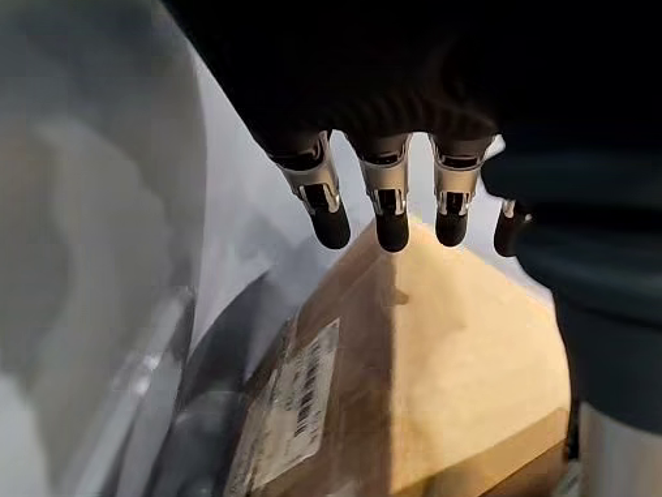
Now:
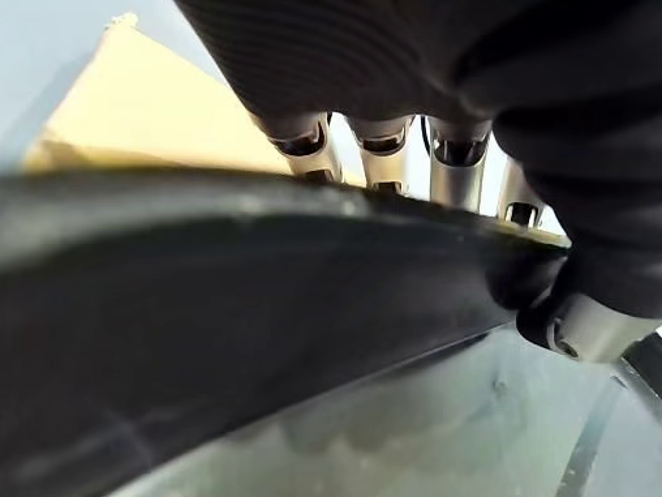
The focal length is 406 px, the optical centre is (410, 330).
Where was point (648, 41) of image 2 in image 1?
on the gripper
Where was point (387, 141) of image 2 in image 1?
on the gripper
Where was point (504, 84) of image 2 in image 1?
on the gripper
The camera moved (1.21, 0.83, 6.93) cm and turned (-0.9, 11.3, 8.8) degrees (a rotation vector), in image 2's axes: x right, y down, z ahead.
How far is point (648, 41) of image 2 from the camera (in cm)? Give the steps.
Match in image 1: it moves with the camera, so can't triangulate
Depth by eye ≈ 4.2 cm
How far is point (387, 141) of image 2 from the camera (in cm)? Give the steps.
Match in image 1: it moves with the camera, so can't triangulate
Depth by eye ≈ 11.7 cm
